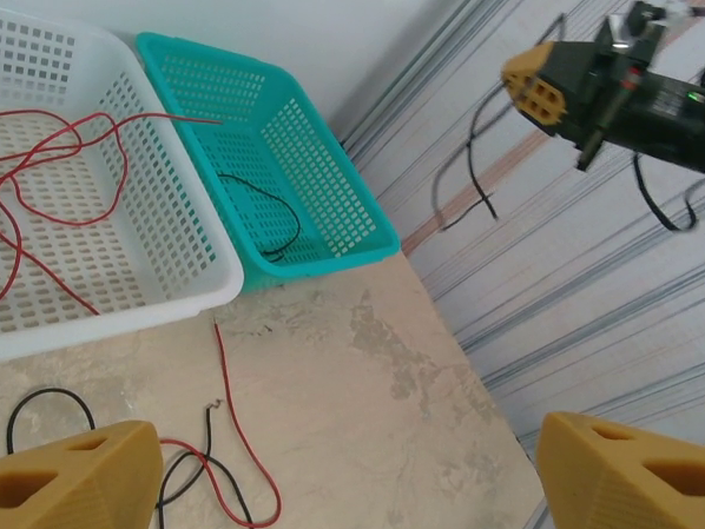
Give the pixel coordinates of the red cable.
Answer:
[238, 429]

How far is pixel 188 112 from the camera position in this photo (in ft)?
2.133

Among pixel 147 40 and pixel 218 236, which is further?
pixel 147 40

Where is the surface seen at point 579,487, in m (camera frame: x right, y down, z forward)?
(0.040, 0.039, 0.080)

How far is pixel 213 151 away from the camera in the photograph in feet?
2.149

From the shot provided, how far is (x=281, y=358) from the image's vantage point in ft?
1.738

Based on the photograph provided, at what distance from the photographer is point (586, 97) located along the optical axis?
1.149 ft

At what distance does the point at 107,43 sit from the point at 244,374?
1.274 feet

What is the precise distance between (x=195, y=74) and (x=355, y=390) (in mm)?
469

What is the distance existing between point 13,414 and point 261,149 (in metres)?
0.509

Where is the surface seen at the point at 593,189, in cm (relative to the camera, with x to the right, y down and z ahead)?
(36.9, -11.5, 70.9)

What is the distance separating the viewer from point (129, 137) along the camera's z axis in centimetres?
49.0

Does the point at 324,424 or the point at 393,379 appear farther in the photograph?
the point at 393,379

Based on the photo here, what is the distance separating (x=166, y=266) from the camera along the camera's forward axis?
0.456 m

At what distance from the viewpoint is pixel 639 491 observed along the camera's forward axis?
0.065 metres

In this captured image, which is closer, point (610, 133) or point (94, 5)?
point (610, 133)

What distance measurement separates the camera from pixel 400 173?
3.000 ft

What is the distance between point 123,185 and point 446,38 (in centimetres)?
61.9
